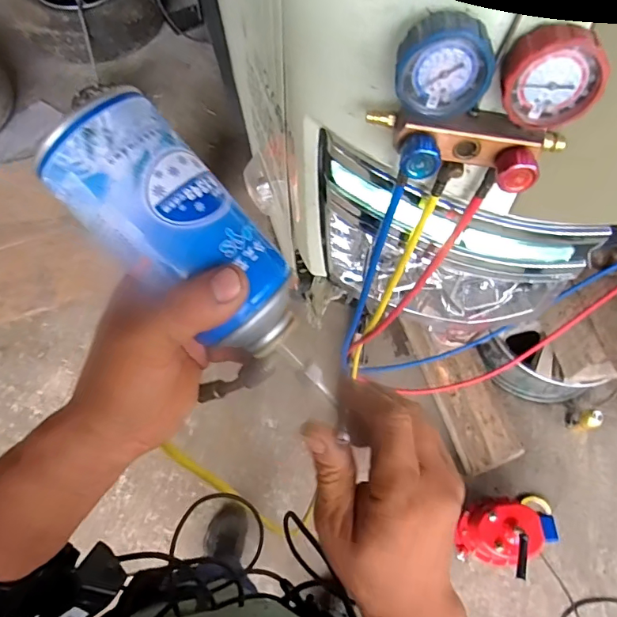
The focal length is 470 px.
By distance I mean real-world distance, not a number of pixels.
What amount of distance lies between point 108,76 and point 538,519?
2.21 m

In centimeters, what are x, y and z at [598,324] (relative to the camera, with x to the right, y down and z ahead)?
(68.8, 3.9, 110.4)

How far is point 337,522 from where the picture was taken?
25.0 cm

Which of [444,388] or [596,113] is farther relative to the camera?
[444,388]

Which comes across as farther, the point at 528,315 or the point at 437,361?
the point at 437,361

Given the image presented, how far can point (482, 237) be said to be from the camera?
2.315 ft

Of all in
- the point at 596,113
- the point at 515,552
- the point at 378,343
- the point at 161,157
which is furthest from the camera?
the point at 378,343

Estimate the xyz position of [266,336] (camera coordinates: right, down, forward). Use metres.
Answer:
(-0.022, 0.015, 0.248)

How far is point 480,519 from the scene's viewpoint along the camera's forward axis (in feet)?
3.76

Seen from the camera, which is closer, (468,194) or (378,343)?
(468,194)

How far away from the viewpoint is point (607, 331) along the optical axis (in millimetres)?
1080

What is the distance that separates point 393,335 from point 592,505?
0.74m

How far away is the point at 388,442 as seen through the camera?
24.2 cm

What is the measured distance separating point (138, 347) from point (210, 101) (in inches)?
78.61

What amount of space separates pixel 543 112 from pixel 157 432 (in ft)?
1.24

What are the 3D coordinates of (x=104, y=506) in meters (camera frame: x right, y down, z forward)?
(-0.571, 0.554, 1.302)

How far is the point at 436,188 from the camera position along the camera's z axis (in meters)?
0.49

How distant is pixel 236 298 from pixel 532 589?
4.612ft

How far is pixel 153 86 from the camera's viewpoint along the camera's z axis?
205.5 cm

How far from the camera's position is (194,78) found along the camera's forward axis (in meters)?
2.18

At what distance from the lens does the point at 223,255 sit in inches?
8.72

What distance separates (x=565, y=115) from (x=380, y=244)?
0.24 meters

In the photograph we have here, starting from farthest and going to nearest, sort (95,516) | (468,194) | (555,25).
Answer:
(95,516)
(468,194)
(555,25)
